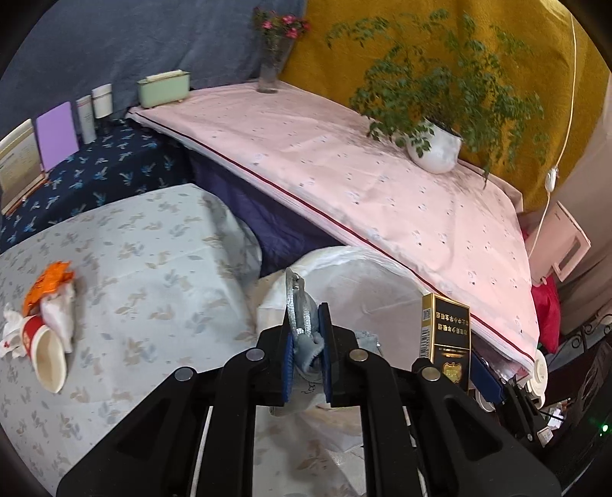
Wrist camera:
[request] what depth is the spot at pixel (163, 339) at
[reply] Roughly 212 millimetres
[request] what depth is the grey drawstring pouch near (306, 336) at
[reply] Roughly 100 millimetres
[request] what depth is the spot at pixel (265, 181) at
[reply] Roughly 398 millimetres
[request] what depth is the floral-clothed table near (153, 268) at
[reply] Roughly 268 millimetres
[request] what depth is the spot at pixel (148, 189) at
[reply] Roughly 619 millimetres
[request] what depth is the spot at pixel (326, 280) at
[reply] Roughly 357 millimetres
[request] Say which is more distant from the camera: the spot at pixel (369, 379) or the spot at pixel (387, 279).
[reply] The spot at pixel (387, 279)
